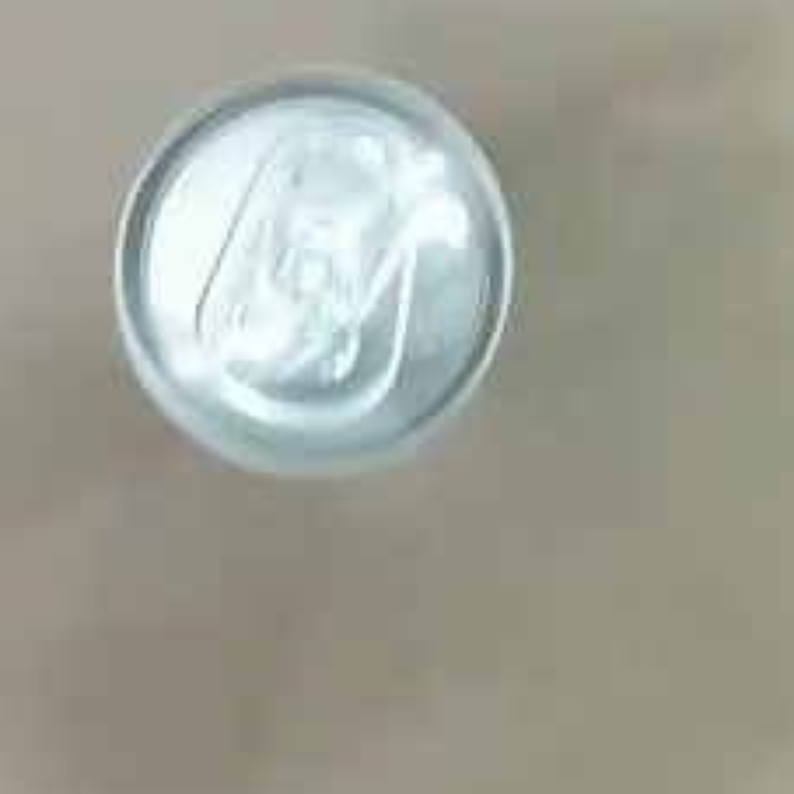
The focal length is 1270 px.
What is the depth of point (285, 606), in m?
0.31
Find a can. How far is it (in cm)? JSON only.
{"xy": [316, 239], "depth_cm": 15.8}
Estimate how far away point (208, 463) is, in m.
0.30
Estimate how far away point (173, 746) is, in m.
0.32
